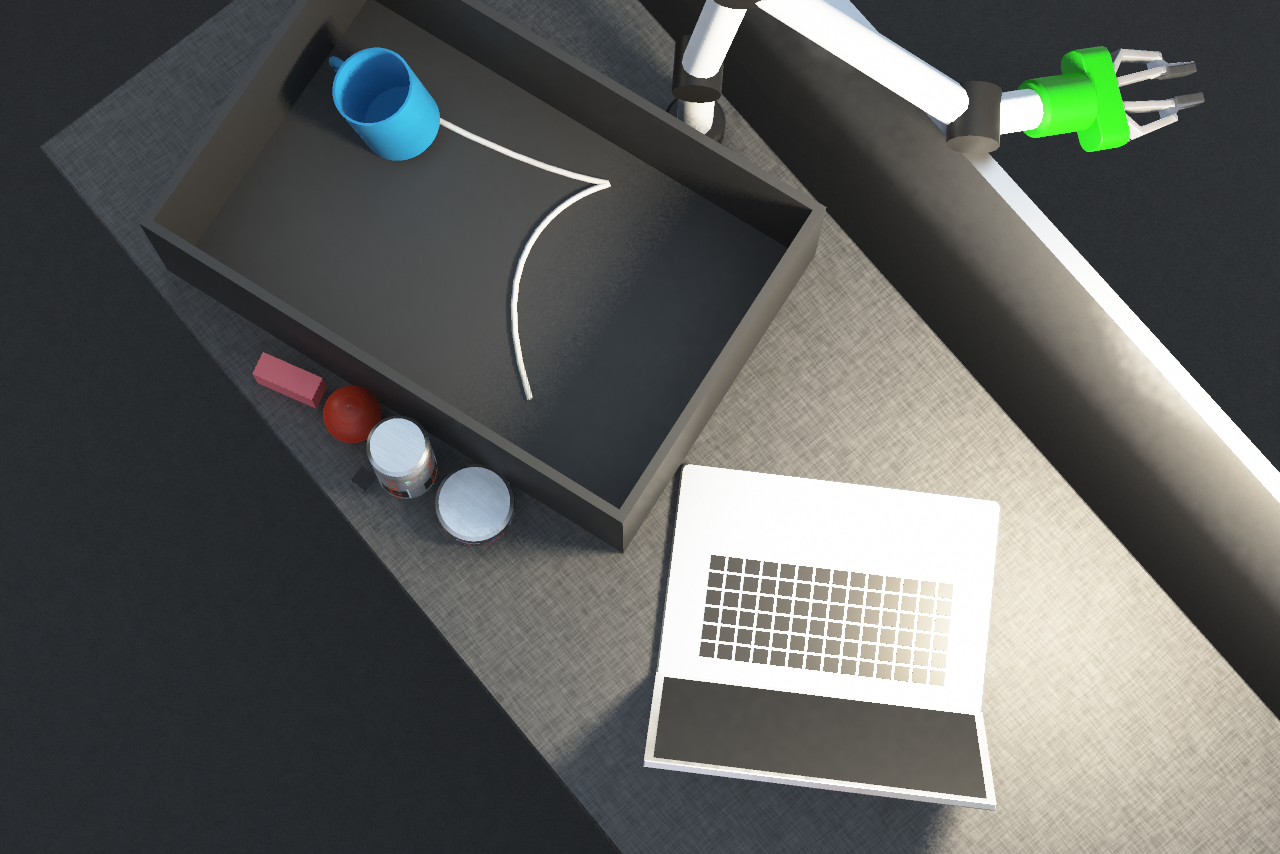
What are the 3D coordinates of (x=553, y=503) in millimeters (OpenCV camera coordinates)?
(-93, 82, 2746)

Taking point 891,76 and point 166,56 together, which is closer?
point 891,76

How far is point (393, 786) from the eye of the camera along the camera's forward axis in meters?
3.518

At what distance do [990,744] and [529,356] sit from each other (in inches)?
25.75

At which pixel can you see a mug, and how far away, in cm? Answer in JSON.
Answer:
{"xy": [385, 103], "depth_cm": 288.0}

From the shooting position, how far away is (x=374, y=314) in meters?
2.832

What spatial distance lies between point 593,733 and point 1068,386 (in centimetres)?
62.9

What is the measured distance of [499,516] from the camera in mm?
2748

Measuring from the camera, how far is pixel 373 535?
2.778 m

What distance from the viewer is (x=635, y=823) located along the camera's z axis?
2708 mm

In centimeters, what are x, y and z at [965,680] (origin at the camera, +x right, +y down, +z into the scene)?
(34.8, 27.1, 273.2)

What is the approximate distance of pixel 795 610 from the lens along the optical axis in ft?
9.014

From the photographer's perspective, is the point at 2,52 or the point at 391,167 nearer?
the point at 391,167

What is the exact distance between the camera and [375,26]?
2911 millimetres

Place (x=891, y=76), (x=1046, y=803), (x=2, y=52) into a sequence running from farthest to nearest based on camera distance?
1. (x=2, y=52)
2. (x=1046, y=803)
3. (x=891, y=76)

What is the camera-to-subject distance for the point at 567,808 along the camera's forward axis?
3511 millimetres

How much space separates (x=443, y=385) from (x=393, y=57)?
14.24 inches

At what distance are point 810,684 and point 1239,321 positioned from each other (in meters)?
1.238
